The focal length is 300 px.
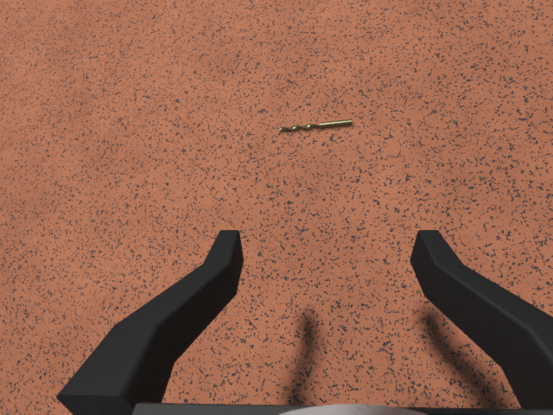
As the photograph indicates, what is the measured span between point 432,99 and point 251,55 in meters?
0.161

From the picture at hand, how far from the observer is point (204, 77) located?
0.283m

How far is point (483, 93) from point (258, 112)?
175 mm

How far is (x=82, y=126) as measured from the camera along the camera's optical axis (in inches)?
11.91

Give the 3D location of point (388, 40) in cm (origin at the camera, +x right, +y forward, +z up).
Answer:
(9.5, 24.7, 14.0)

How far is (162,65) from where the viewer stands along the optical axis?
0.299m

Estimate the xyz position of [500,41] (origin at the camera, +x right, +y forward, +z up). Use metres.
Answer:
(0.175, 0.224, 0.129)

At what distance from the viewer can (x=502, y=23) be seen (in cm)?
22.7

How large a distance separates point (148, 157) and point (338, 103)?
172 mm

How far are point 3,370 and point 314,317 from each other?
0.255m

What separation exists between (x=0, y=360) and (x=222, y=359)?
0.626 ft

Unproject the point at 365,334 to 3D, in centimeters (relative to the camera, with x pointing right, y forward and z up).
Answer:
(6.0, 19.6, -8.4)

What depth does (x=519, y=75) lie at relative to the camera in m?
0.214

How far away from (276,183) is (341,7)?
6.81 inches

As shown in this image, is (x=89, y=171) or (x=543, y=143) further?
(x=89, y=171)

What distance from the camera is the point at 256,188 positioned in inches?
9.52

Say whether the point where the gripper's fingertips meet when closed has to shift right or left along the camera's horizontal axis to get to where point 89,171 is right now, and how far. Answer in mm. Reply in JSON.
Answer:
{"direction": "left", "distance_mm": 191}

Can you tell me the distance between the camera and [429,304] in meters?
0.191

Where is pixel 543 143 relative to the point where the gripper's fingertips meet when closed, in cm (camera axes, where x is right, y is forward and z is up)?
(16.4, 7.5, 6.0)

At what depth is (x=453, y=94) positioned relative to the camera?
0.729ft

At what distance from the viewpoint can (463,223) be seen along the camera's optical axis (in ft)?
0.650
